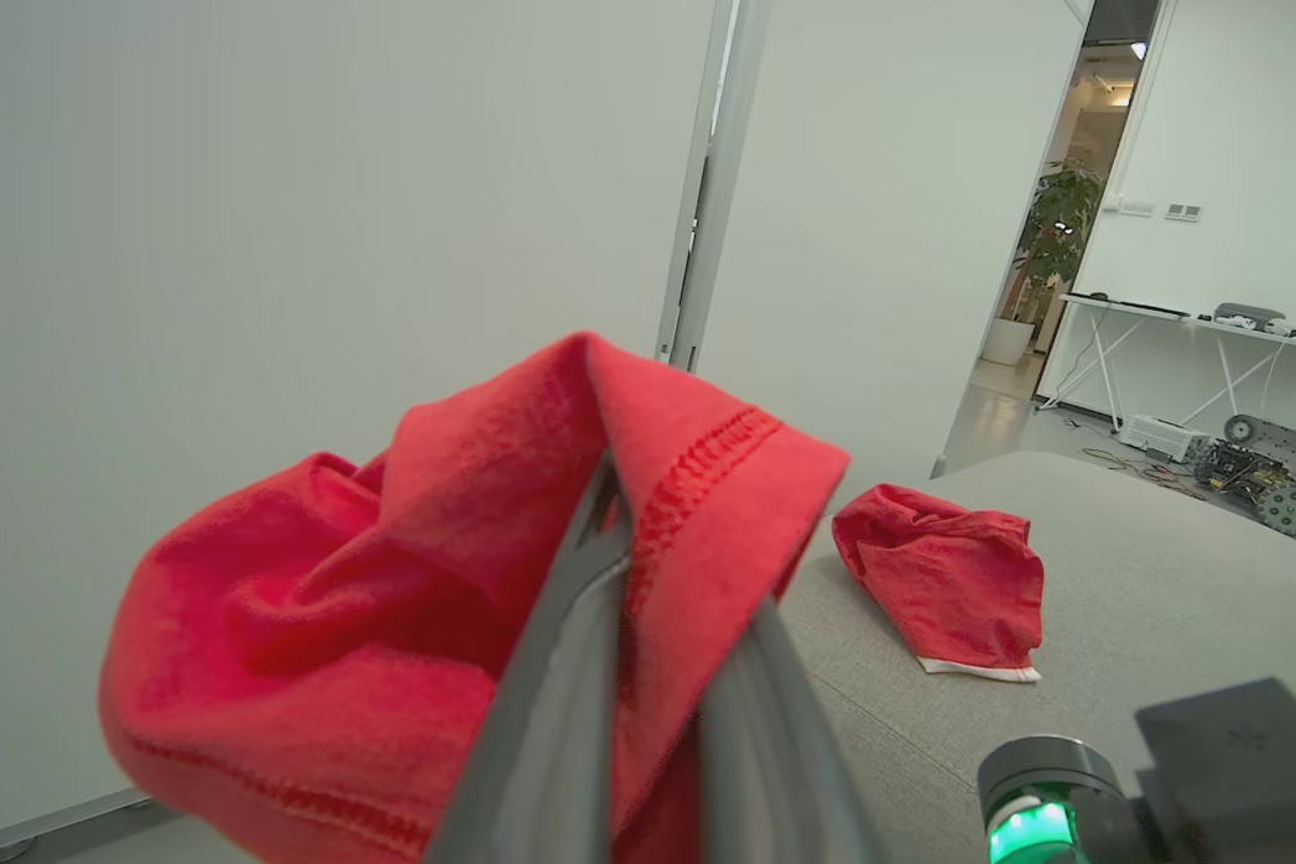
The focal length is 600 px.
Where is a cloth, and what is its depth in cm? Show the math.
Pixel: (940, 558)
Edge pixels: (928, 671), (945, 501)
Apparent span = sqrt((945 - 928)**2 + (671 - 501)**2) = 171 px
True span ~ 13.8 cm
Depth = focal length * true span / apparent span = 600 * 13.8 / 171 = 48.4 cm
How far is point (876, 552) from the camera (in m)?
0.516
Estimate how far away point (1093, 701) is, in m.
0.440
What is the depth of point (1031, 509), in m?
0.796
